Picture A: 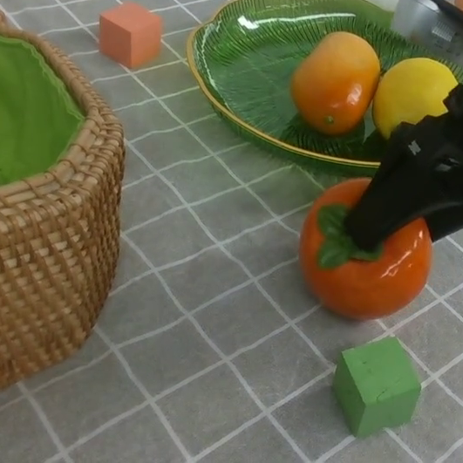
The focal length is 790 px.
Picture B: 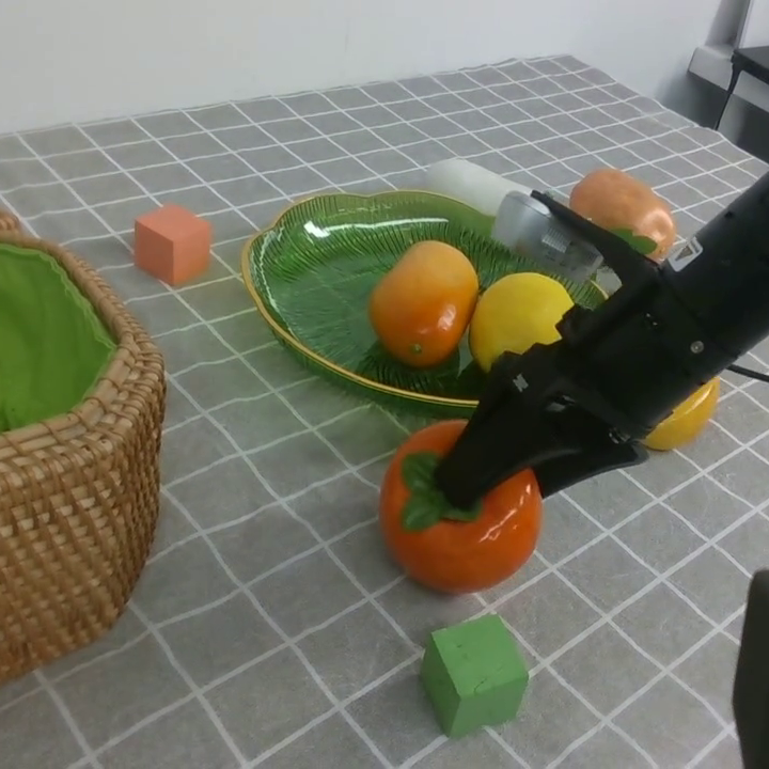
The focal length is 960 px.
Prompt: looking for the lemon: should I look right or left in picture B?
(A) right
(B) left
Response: A

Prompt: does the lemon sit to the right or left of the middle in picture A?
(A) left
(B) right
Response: B

